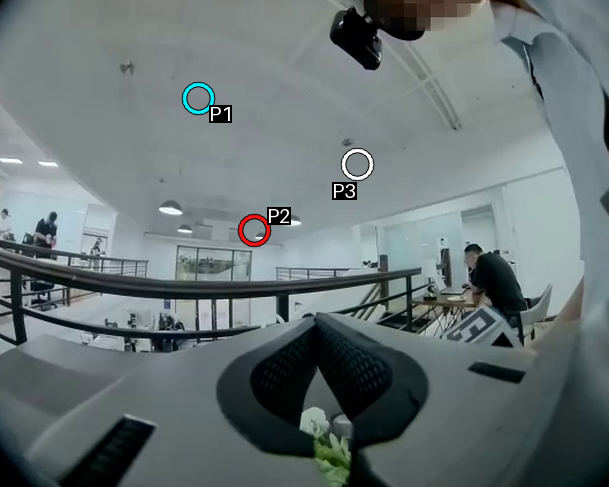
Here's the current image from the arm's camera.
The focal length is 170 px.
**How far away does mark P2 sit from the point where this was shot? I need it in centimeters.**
709

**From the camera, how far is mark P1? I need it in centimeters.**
205

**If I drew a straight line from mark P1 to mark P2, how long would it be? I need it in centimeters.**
535

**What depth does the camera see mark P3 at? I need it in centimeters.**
396

